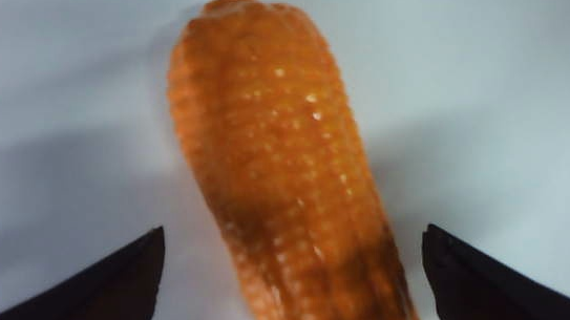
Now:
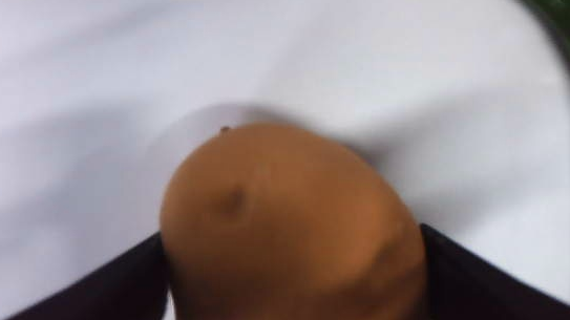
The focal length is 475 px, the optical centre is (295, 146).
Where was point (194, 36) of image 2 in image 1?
out of view
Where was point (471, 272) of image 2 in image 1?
on the gripper
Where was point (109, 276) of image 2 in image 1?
on the gripper
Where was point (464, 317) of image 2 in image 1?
on the gripper
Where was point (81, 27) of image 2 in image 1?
out of view
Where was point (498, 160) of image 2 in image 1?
out of view
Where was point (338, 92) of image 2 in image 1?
out of view
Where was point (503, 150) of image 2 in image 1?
out of view
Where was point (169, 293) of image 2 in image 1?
on the gripper
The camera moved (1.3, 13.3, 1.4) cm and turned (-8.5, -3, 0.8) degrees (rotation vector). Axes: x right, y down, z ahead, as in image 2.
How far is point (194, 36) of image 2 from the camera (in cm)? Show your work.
Same point in image 1: out of view, so can't triangulate
Depth ≈ 16.3 cm
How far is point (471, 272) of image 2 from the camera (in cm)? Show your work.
Same point in image 1: it moves with the camera, so can't triangulate
Depth ≈ 10.1 cm
